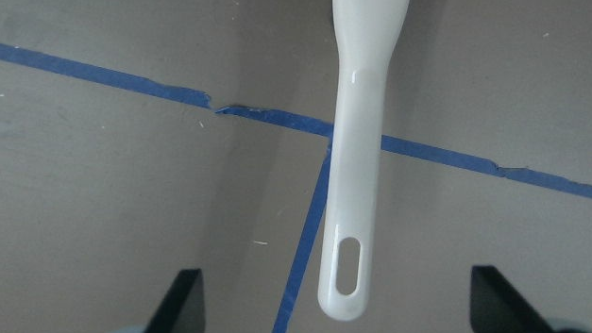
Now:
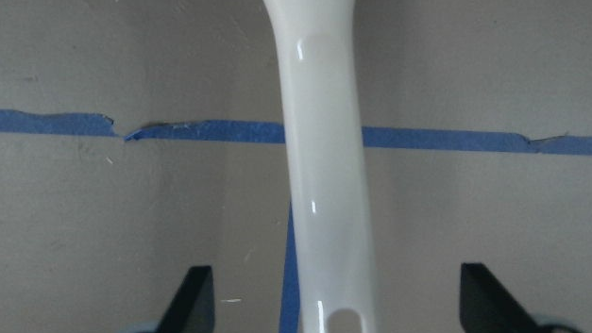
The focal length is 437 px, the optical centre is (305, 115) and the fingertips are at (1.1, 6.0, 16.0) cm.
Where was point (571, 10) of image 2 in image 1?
[543, 80]
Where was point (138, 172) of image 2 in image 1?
[218, 136]
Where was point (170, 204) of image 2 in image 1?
[235, 163]
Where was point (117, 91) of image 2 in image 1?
[218, 79]
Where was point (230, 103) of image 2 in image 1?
[291, 100]
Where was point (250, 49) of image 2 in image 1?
[313, 66]
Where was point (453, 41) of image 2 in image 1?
[454, 86]
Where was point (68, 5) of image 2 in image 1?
[200, 16]
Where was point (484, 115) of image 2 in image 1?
[468, 142]
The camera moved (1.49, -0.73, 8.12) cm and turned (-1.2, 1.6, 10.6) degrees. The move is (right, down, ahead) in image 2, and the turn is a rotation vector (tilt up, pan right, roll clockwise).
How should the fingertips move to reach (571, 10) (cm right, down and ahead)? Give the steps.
In image 1: (543, 80)
Lens distortion: small
Without the rotation = (543, 80) rotated by (1.2, -1.6, -10.6) degrees = (517, 30)
Disparity in x = 517 - 571 = -54 px
Pixels from centre = 517 - 305 = 212 px
Depth = (focal length · move right - pixels from centre · move ahead) / disparity = (437 · 1.49 - 212 · 8.12) / (-54) = (651.13 - 1721.44) / (-54) = -1070.31 / (-54) = 19.8 cm
Right of the camera = (x - centre x) · depth / focal length = (571 - 305) · 19.8 / 437 = 12.1 cm
Down from the camera = (y - centre y) · depth / focal length = (10 - 115) · 19.8 / 437 = -4.8 cm
Offset = (right, down, depth) - fingertips = (12.1, -4.8, 19.8) - (1.1, 6.0, 16.0) = (11.0, -10.8, 3.8) cm
Would the fingertips close on that exact spot? no
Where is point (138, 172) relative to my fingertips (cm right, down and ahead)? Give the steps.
In image 1: (218, 136)
Lens distortion: small
Without the rotation = (218, 136) rotated by (1.2, -1.6, -10.6) degrees = (210, 144)
Disparity in x = 210 - 138 = 72 px
Pixels from centre = 210 - 305 = -95 px
Depth = (focal length · move right - pixels from centre · move ahead) / disparity = (437 · 1.49 - (-95) · 8.12) / 72 = (651.13 - (-771.4)) / 72 = 1422.53 / 72 = 19.8 cm
Right of the camera = (x - centre x) · depth / focal length = (138 - 305) · 19.8 / 437 = -7.6 cm
Down from the camera = (y - centre y) · depth / focal length = (172 - 115) · 19.8 / 437 = 2.6 cm
Offset = (right, down, depth) - fingertips = (-7.6, 2.6, 19.8) - (1.1, 6.0, 16.0) = (-8.7, -3.4, 3.8) cm
Would the fingertips close on that exact spot? no
